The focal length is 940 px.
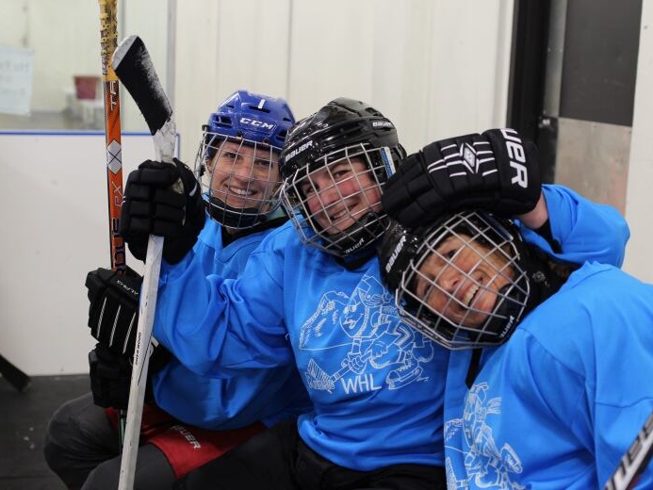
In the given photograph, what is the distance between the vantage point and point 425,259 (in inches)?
55.5

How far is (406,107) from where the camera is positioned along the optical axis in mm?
4458

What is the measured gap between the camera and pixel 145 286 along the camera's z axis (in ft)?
5.63

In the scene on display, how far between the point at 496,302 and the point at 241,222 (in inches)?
34.2

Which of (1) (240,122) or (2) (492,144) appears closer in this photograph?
(2) (492,144)

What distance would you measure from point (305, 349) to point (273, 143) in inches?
24.0

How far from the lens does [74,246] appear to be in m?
3.95

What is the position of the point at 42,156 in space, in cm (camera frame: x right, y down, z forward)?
(-117, -36, 390)

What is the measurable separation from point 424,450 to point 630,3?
2.15 meters

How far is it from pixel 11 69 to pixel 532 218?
3.10 meters

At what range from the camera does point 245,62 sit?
15.9 feet

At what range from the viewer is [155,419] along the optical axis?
7.02 ft

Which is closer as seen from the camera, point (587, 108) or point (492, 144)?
point (492, 144)

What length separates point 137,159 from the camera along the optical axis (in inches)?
156

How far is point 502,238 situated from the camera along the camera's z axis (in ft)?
4.61

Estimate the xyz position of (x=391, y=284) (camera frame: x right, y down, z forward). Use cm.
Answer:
(10, 6, 147)

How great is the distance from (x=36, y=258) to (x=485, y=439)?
290 centimetres

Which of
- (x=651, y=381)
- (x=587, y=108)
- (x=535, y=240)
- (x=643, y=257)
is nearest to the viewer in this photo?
(x=651, y=381)

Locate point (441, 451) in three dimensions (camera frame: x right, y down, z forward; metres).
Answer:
(0.20, 0.37, 1.66)

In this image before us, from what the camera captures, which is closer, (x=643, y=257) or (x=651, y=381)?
(x=651, y=381)

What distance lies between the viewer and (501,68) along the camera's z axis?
3959mm

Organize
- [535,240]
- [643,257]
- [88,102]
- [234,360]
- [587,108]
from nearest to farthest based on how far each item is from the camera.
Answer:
[535,240]
[234,360]
[643,257]
[587,108]
[88,102]

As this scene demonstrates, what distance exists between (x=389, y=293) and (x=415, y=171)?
27 centimetres
